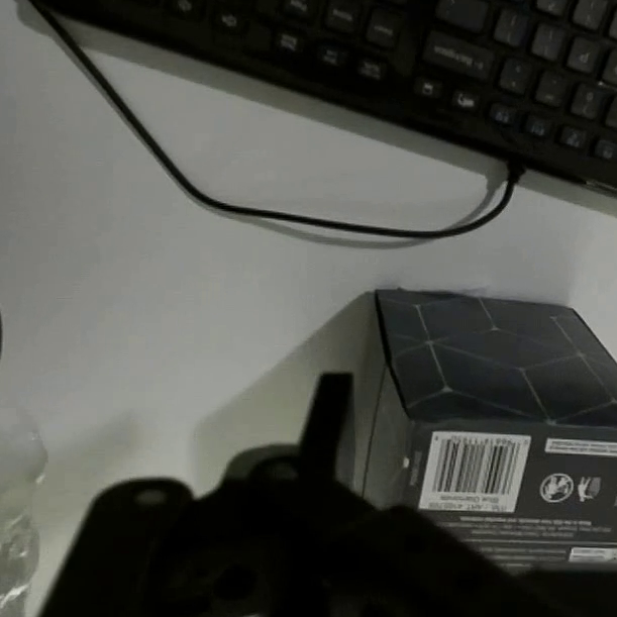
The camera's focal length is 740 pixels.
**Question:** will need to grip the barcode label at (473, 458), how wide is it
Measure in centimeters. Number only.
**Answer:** 4

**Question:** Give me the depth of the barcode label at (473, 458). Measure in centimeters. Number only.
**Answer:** 29

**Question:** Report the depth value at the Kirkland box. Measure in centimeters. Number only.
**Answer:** 29

